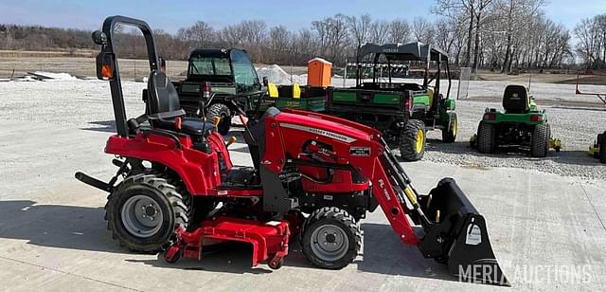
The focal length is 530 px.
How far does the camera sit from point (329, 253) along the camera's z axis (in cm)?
443

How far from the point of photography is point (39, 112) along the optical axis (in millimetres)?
14938

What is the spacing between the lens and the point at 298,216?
4906 millimetres

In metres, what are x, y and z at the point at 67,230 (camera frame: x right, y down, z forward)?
(-2.33, 0.84, 5.22)

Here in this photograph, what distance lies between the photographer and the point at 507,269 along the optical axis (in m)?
4.56

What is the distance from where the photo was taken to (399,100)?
944cm

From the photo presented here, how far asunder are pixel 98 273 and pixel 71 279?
0.20 m

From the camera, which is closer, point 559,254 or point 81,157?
point 559,254

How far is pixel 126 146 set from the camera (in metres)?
4.80

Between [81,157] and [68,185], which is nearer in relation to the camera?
[68,185]

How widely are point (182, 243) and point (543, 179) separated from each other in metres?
5.97

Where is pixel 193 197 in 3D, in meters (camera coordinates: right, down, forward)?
(-1.00, 0.47, 4.84)

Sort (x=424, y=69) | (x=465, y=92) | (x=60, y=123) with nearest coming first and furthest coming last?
(x=424, y=69) < (x=60, y=123) < (x=465, y=92)

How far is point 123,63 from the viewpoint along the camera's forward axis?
54.8 m

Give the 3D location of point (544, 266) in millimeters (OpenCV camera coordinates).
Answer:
(2129, 1063, 4645)

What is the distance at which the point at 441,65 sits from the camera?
38.0 feet

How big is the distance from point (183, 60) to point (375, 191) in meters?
65.5

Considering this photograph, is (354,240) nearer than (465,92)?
Yes

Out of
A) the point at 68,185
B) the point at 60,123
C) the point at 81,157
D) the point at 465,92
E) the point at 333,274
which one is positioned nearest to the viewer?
the point at 333,274

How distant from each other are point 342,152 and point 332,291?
44.9 inches

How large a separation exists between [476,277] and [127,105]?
52.3ft

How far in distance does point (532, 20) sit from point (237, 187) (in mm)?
73491

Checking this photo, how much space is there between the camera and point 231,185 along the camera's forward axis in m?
4.67
